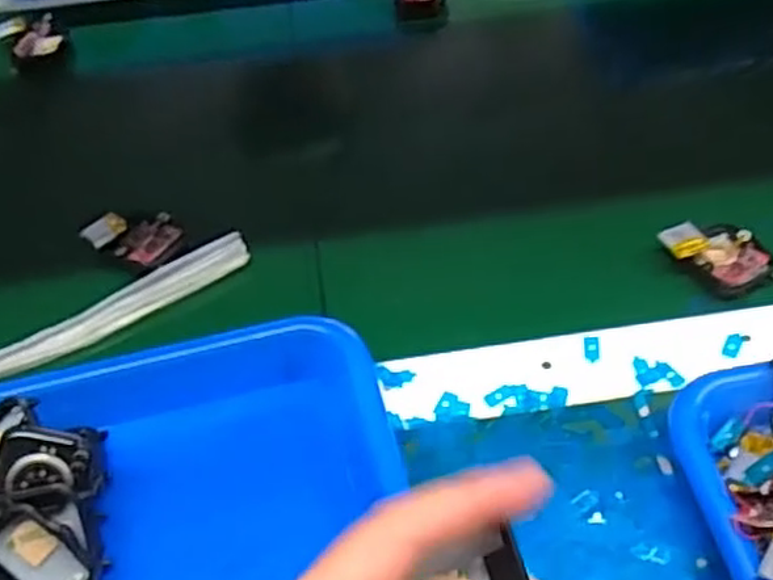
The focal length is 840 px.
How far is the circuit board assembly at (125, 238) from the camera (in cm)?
46.7
